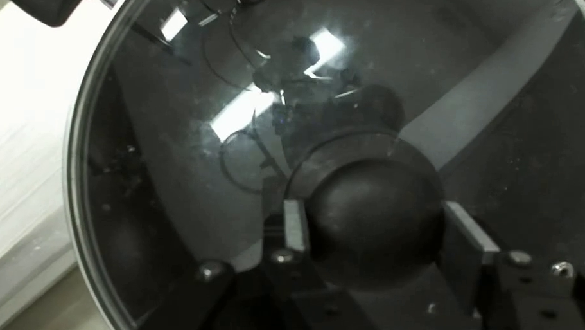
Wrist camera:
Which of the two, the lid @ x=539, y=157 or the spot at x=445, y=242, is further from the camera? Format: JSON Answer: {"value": "lid @ x=539, y=157"}
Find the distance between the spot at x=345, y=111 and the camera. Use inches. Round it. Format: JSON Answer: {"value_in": 8}
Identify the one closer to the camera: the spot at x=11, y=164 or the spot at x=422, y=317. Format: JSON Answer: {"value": "spot at x=422, y=317"}
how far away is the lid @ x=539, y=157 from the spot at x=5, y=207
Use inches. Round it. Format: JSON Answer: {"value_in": 12}
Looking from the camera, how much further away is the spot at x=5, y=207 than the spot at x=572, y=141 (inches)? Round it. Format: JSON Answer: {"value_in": 4}
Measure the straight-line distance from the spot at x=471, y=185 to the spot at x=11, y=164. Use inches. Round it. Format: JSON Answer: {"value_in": 11}
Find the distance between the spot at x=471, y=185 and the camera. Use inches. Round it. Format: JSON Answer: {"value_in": 8}
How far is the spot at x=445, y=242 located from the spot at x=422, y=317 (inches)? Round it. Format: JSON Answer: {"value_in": 2}
